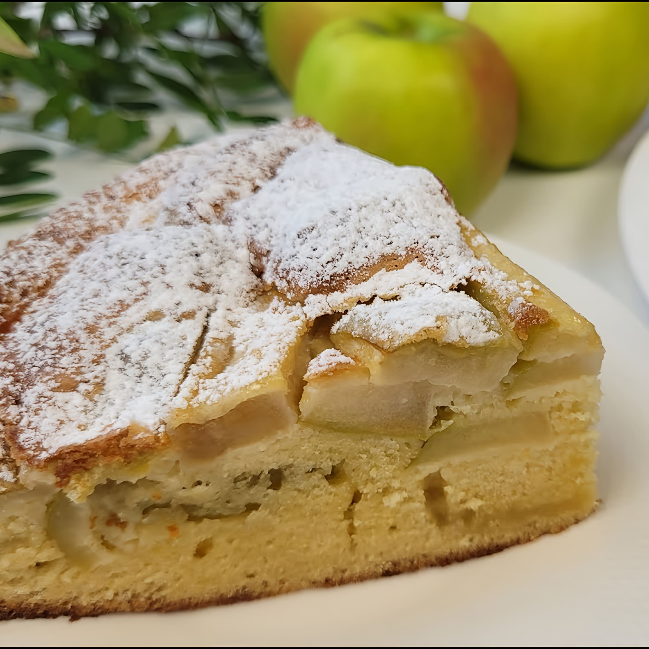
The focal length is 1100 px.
1. Depth of the spot at pixel column 283, row 442 from the viewer?
A) 252 millimetres
B) 382 millimetres
A) 252 millimetres
2. What's the 3D distance the spot at pixel column 50, row 467 to the green apple seen at column 416, row 96?
A) 83 millimetres
B) 167 millimetres
B) 167 millimetres
3. am i right that the spot at pixel column 50, row 467 is further from camera than the green apple seen at column 416, row 96
A) Yes
B) No
B) No
4. What is the depth value of the spot at pixel column 600, row 547?
A) 558 millimetres
B) 255 millimetres
B) 255 millimetres
5. How far is the spot at pixel column 405, row 545 from where the picture was taken?
A) 156 millimetres
B) 266 millimetres
B) 266 millimetres
